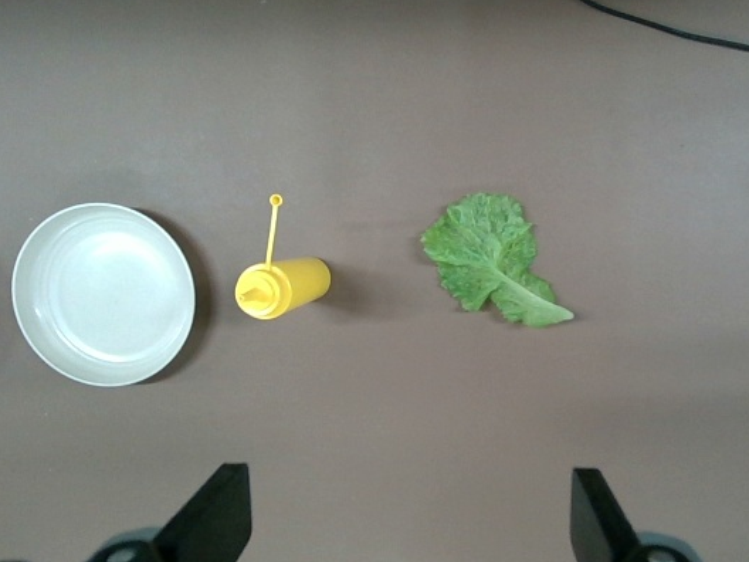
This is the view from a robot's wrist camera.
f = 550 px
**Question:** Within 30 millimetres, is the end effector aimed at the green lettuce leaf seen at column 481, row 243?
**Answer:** no

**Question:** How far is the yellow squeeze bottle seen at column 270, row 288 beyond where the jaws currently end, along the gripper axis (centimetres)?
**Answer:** 29 centimetres

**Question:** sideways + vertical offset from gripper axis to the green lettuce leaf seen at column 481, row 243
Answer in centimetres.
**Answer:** 5 centimetres to the right and 5 centimetres up

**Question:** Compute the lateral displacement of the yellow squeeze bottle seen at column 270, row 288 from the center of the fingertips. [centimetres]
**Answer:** 14 centimetres to the left

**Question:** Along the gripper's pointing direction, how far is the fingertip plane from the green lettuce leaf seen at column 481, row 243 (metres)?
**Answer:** 0.42 metres

